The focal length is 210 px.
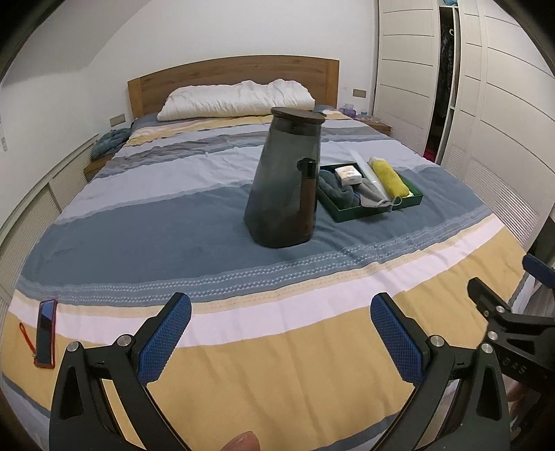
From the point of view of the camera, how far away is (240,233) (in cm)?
40.4

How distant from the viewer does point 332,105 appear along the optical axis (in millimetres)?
1713

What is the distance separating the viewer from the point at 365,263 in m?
0.354

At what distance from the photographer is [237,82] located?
4.540 ft

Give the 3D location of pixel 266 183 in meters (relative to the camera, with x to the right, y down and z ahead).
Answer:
(-0.021, -0.087, 0.360)

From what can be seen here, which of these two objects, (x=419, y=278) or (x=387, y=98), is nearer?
(x=419, y=278)

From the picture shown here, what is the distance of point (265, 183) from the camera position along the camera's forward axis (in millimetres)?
362

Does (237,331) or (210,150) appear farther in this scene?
(210,150)

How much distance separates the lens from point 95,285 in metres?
0.285

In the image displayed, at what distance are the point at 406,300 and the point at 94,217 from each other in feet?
2.486

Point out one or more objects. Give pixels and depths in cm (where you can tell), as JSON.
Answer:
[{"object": "teal cloth", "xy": [110, 141], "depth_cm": 117.2}, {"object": "red phone", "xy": [46, 332]}]

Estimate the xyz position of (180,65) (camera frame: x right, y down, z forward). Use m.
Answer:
(-0.753, -1.301, 1.146)

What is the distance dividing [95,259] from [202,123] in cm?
112.8

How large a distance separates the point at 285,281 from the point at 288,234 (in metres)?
0.086

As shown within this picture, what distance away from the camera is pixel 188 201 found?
489 mm

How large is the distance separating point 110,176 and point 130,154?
0.878ft

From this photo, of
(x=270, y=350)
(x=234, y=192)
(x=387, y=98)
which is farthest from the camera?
(x=387, y=98)

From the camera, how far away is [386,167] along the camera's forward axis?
571 millimetres
